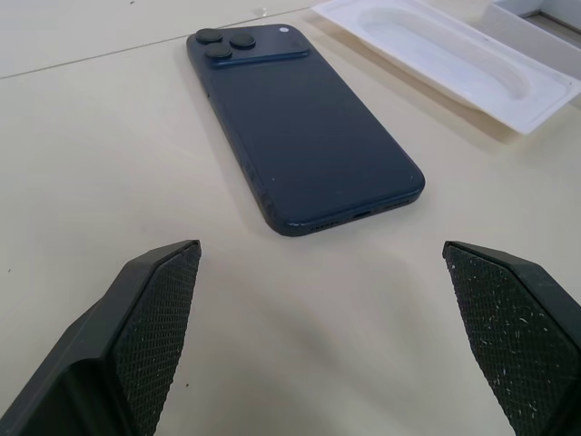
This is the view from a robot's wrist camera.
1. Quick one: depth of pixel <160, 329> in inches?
2.8
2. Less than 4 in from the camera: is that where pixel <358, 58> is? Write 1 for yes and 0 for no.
0
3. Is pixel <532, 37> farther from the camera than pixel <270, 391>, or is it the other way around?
pixel <532, 37>
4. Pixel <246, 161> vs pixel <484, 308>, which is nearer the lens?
pixel <484, 308>
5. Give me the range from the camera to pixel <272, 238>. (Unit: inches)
5.5
